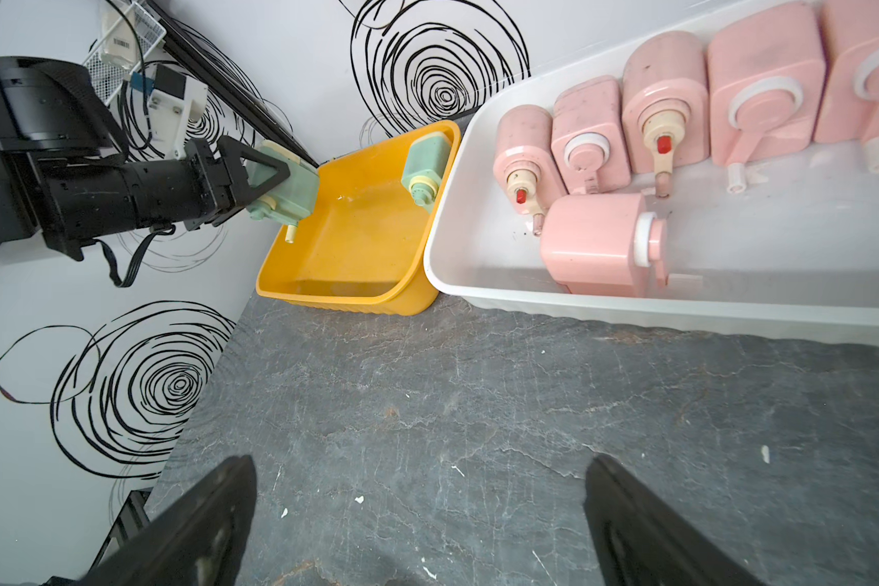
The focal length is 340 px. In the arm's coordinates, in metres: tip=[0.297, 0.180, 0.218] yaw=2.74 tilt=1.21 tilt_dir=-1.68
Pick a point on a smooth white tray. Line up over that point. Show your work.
Smooth white tray: at (795, 260)
Going straight down, the gripper lands at: (605, 523)
Error right in the image ≈ 0.160 m
Error up in the image ≈ 0.132 m
Image right, in the arm's axes = (cos(yaw), sin(yaw)) = (cos(2.74), sin(2.74)) = (-0.920, 0.391)
Image up, in the arm's axes = (-sin(yaw), cos(yaw)) = (-0.391, -0.920)
Move = error right × image right + error up × image up = 0.160 × (-0.920, 0.391) + 0.132 × (-0.391, -0.920) = (-0.199, -0.059) m
Goal = tip + move = (0.297, 0.180) + (-0.199, -0.059) = (0.098, 0.121) m
Length of the move = √((-0.199)² + (-0.059)²) = 0.208 m
Lined up before the move (within 0.02 m)? 0.208 ≥ 0.02, so no
